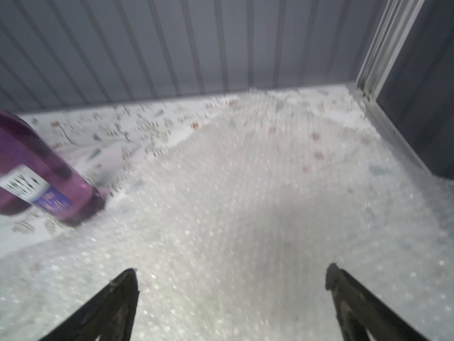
Tell me the along-axis distance from the gripper's tips to the bottle located at (9, 155). Measure in cm.
Answer:
9.1 centimetres
what's the in-plane offset to the bottle located at (9, 155) from the tool tip's line
Measure in cm.
Answer:
left 19.7 centimetres, up 2.2 centimetres
